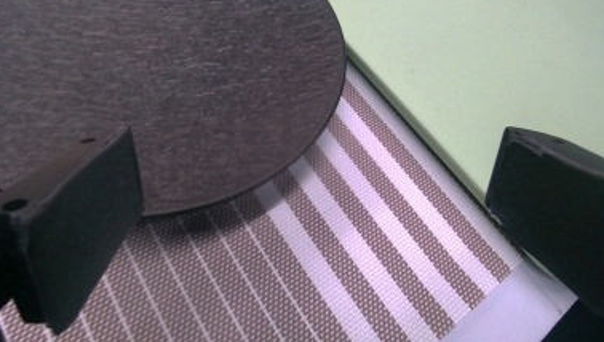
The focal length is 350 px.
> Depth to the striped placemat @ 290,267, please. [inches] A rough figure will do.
around 6 inches
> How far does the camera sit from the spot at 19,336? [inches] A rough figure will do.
around 5 inches
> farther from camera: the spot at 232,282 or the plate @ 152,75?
the plate @ 152,75
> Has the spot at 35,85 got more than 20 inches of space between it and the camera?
no
